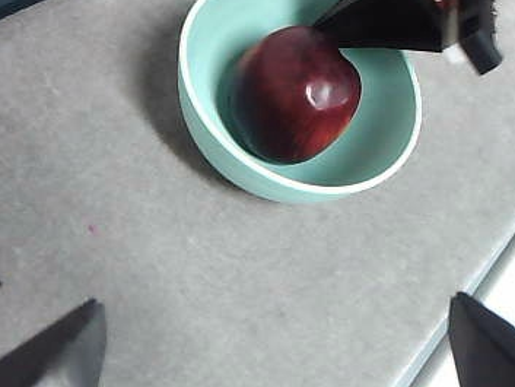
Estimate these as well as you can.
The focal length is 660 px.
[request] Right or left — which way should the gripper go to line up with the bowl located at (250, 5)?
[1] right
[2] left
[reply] 2
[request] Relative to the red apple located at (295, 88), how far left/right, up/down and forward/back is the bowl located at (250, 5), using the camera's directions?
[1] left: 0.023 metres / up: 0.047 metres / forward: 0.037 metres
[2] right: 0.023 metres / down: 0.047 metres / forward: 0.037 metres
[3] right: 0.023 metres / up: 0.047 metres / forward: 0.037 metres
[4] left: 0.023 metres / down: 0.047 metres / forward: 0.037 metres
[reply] 1
